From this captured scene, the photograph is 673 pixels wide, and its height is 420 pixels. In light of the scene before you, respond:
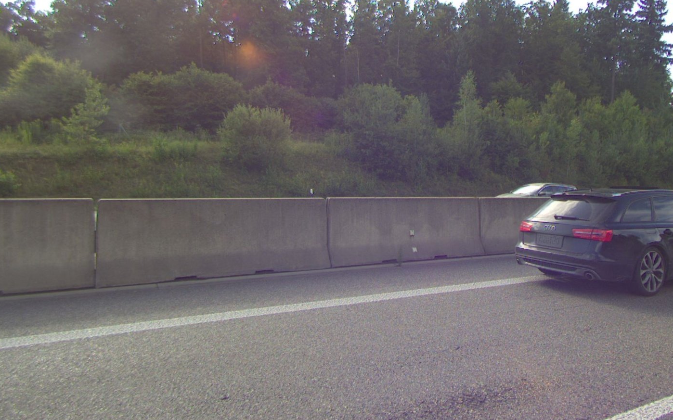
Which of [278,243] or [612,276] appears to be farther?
[278,243]

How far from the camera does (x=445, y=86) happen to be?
71.1 meters

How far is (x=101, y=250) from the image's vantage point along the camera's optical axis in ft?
22.7

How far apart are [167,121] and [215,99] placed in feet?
12.9

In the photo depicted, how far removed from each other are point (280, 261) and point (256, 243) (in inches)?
19.2

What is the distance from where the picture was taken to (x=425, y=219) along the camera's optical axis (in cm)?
932

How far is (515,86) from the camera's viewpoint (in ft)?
205

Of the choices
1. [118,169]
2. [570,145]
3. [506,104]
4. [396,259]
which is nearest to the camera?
[396,259]

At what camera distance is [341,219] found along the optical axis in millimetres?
8503

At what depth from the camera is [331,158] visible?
113 ft

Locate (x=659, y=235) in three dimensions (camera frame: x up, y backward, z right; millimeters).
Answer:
(-370, -6505, 4674)

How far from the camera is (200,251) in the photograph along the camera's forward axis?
748 cm

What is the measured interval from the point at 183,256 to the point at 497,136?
3709 cm

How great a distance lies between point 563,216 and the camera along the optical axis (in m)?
6.35

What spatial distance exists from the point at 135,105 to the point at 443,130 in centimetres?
2567

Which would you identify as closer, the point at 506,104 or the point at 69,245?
the point at 69,245

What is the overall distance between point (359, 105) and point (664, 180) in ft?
120

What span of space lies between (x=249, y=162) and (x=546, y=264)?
26.6m

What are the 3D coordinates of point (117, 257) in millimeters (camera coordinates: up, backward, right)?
(-634, -7047, -3075)

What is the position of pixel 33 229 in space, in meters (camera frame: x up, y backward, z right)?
(-0.24, -6.61, -3.94)

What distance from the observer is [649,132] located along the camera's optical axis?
55.3 m

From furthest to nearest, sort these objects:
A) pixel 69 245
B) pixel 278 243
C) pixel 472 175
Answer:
pixel 472 175, pixel 278 243, pixel 69 245

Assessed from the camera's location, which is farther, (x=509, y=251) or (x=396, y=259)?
(x=396, y=259)
